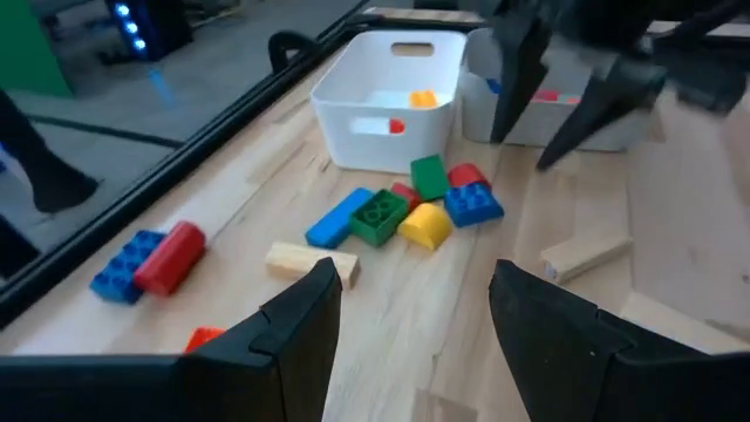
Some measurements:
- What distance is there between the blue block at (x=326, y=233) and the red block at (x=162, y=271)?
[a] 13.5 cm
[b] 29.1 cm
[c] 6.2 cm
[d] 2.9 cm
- a
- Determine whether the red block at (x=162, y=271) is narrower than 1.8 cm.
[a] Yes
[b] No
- b
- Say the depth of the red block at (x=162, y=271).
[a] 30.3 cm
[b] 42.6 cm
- a
